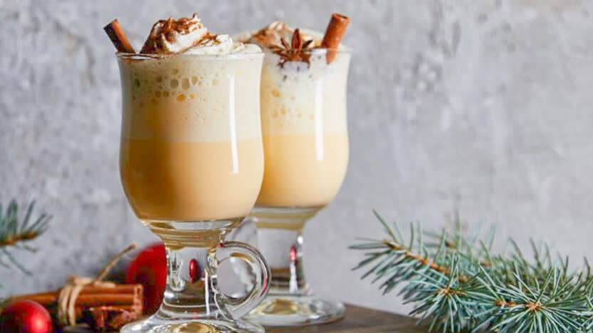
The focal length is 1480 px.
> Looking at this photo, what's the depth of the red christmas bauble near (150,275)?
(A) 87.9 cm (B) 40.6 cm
A
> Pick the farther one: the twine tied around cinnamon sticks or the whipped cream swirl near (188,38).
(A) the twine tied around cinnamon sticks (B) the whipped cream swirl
A
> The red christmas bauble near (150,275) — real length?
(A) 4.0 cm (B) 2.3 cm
A
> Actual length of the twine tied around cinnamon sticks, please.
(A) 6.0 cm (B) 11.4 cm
A
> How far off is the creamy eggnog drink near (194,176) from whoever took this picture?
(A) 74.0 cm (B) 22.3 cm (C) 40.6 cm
A
